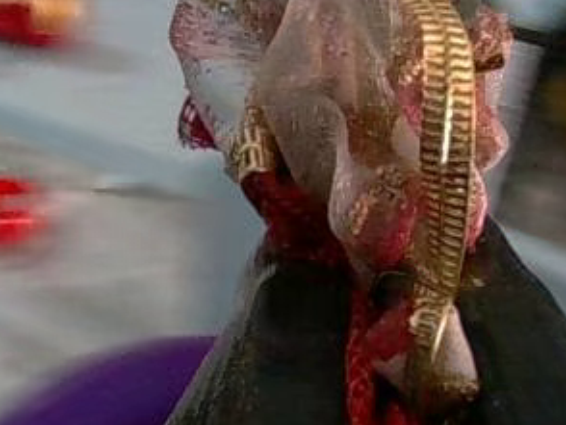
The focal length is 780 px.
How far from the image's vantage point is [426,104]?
6.2 centimetres

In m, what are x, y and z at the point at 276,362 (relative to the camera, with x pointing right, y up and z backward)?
(-0.001, -0.012, -0.064)

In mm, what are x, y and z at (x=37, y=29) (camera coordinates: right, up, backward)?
(-292, 218, -930)

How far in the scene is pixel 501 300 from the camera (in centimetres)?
6.4

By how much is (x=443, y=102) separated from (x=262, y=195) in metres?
0.023

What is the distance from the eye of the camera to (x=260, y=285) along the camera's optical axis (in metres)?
0.070

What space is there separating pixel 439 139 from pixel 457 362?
0.057 feet

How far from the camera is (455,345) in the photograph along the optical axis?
6.1 cm

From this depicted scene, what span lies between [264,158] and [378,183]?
16 millimetres

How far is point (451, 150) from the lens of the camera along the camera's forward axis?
61 mm

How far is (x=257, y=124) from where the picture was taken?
0.082m

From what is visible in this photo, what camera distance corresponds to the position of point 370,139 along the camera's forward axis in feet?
0.219

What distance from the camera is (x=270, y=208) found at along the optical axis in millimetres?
76

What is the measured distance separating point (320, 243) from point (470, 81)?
2.0 centimetres
